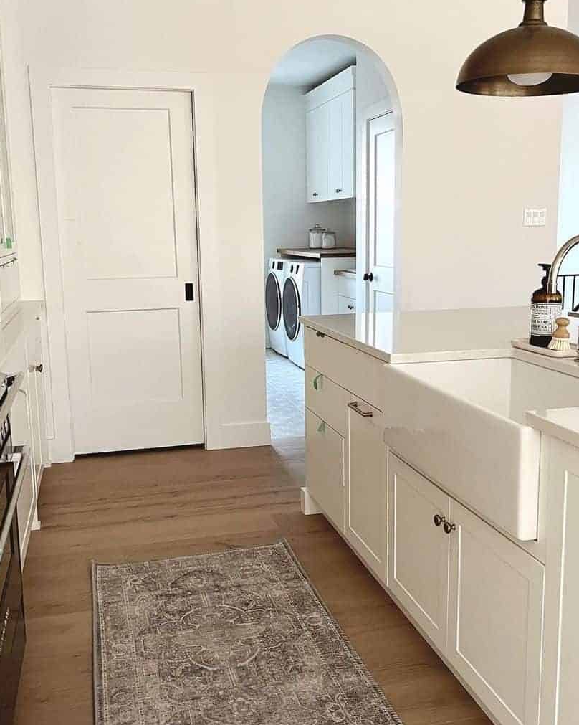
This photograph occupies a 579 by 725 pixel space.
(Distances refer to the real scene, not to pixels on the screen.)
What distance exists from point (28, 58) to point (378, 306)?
273cm

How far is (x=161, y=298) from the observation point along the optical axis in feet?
14.4

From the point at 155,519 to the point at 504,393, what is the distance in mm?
1674

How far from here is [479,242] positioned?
476 centimetres

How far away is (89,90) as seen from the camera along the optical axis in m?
4.14

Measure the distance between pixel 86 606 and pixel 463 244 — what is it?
310cm

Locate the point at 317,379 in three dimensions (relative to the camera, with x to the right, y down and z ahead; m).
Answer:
(0.11, 0.07, 3.15)

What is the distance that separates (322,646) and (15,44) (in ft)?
10.6

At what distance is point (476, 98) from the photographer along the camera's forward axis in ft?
15.1

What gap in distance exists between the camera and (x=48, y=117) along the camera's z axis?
13.3 ft

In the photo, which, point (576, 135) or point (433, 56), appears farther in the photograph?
point (576, 135)

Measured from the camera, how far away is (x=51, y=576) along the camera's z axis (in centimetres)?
288

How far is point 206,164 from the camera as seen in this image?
14.0ft

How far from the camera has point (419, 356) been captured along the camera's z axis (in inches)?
93.6

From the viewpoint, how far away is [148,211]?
432 centimetres

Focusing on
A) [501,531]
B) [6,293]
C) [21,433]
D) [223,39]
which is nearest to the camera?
[501,531]

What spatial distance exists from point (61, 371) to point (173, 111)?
151 centimetres

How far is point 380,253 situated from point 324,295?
136 cm

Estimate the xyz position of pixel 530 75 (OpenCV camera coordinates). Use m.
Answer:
(0.65, -0.77, 2.13)

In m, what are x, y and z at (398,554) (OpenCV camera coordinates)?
(0.32, 0.57, 2.34)

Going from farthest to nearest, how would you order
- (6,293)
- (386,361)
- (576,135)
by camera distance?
1. (576,135)
2. (6,293)
3. (386,361)

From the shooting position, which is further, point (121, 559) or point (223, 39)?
point (223, 39)
